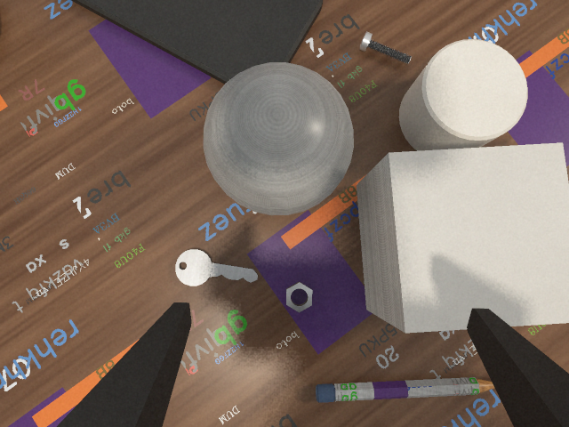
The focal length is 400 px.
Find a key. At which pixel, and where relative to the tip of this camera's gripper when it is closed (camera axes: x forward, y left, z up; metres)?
[208, 269], offset (0.108, 0.049, -0.004)

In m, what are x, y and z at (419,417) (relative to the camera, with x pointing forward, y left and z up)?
(0.196, -0.067, -0.101)

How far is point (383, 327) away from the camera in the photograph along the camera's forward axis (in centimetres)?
20.1

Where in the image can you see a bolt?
(382, 49)

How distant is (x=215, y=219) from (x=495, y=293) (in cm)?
13.2

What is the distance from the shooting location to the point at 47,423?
0.640 feet

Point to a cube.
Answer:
(467, 236)

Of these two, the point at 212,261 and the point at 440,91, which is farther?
the point at 212,261

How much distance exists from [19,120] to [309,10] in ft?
0.549

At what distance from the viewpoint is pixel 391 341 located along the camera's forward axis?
0.200 meters

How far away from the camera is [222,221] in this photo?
20.7 centimetres

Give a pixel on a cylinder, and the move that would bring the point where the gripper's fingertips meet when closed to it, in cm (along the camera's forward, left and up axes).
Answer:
[463, 97], offset (8.3, -6.9, 7.5)

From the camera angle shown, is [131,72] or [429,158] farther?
[131,72]

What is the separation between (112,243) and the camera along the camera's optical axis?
0.674 feet

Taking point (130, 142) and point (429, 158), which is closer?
point (429, 158)

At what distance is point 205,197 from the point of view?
8.21 inches

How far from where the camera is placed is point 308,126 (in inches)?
5.76

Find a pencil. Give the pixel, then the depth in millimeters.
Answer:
(401, 389), 190 millimeters

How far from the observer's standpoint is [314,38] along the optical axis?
0.718 feet

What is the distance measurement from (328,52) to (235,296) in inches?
5.55

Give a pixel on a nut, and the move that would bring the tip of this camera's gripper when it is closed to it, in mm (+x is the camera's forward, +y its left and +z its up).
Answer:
(299, 306), offset (102, 3, -22)

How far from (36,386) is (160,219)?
10.2 cm

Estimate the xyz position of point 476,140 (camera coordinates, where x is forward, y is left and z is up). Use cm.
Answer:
(17.5, -8.5, 3.2)
